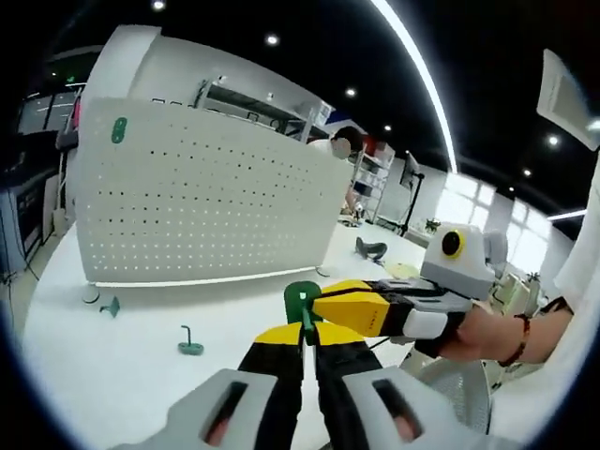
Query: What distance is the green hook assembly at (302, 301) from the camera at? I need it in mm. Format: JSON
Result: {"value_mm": 126}
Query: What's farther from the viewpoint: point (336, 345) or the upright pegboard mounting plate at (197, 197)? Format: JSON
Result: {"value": "upright pegboard mounting plate at (197, 197)"}
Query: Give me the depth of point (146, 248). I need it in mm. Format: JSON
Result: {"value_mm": 302}
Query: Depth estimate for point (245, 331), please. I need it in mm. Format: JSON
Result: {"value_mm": 332}
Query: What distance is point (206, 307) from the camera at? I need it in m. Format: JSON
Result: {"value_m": 0.354}
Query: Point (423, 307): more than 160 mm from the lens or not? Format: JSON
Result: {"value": false}
